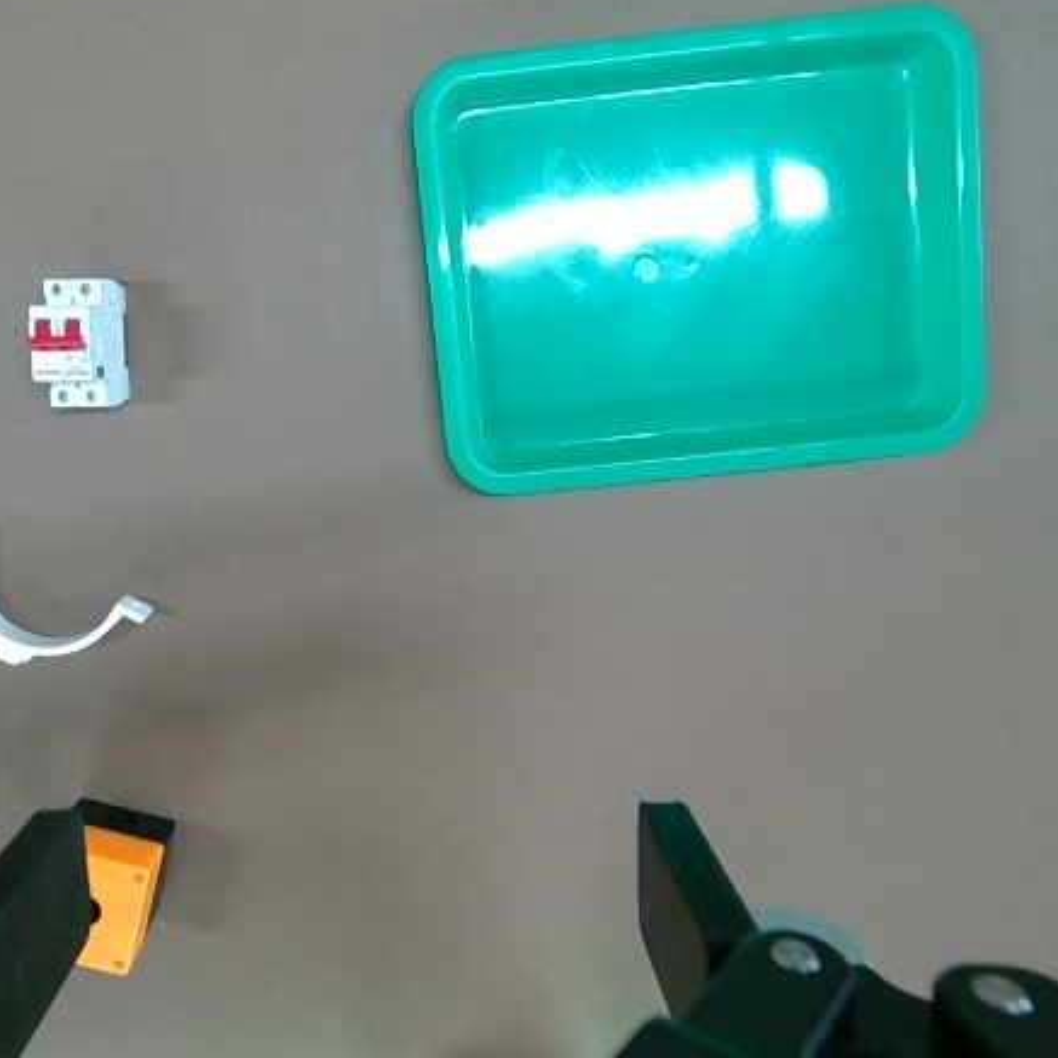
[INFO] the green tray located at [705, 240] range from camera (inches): 23.3
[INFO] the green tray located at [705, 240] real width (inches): 13.2
